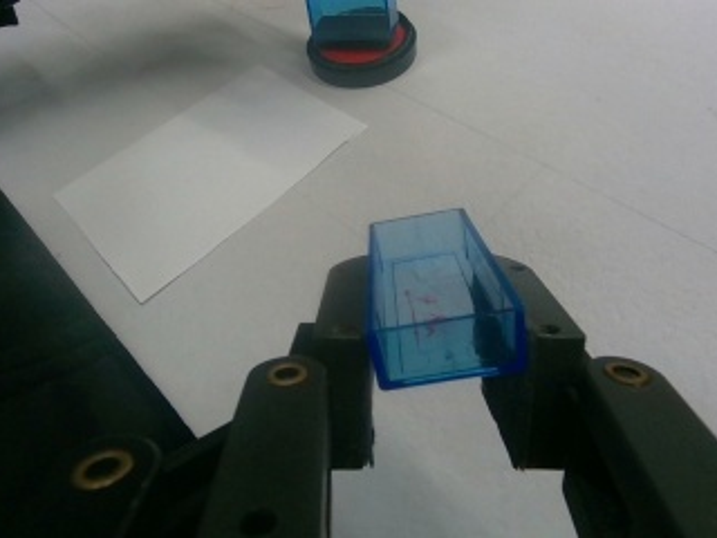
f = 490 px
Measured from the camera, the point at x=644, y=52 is 27.8 cm away.
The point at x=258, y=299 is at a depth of 22.0 cm.
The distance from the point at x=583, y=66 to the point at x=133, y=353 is 28.5 cm.
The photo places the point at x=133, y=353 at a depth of 21.5 cm.
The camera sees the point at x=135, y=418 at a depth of 20.5 cm.
